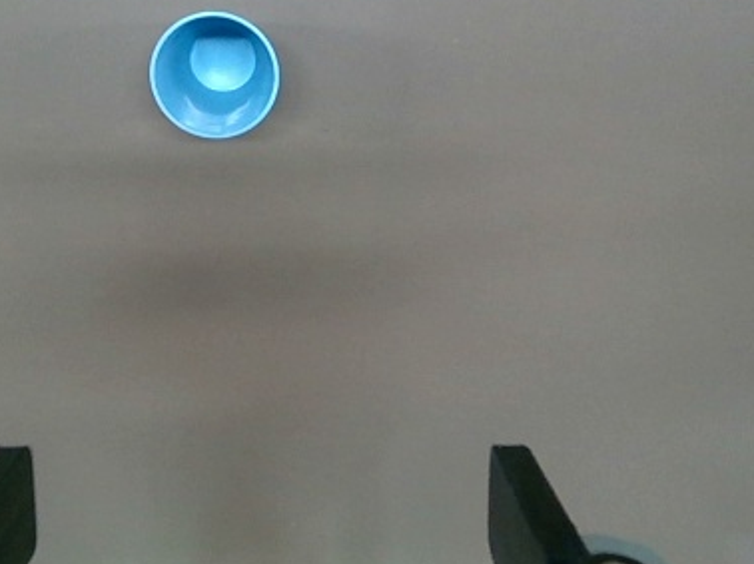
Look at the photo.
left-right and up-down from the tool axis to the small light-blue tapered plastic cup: Left: 6.1 centimeters / up: 9.9 centimeters
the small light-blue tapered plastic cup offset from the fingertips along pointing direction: 40.6 centimeters
